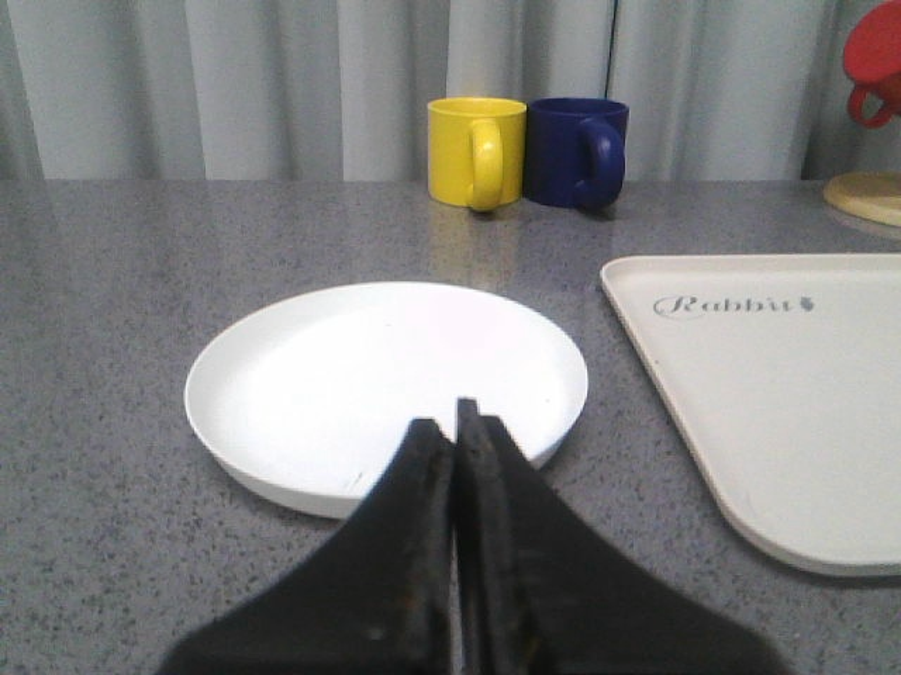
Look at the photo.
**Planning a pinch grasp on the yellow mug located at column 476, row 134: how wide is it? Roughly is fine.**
8 centimeters, roughly.

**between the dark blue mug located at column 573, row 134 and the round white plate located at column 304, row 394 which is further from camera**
The dark blue mug.

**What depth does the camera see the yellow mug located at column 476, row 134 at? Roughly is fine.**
It's 56 centimeters away.

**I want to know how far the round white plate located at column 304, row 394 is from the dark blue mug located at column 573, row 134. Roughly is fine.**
About 35 centimeters apart.

